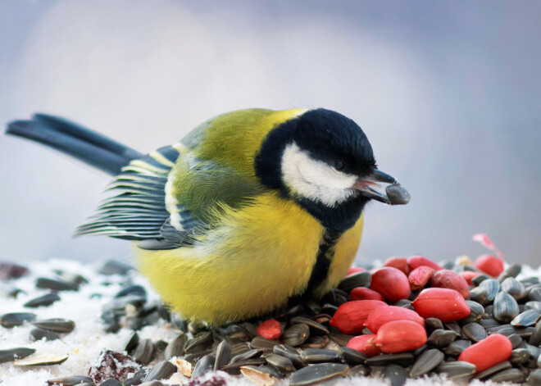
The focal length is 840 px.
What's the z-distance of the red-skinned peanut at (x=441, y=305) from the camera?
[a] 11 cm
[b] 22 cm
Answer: b
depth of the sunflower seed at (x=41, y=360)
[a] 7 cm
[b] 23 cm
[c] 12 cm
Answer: b
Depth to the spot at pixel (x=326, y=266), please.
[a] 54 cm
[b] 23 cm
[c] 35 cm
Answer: b
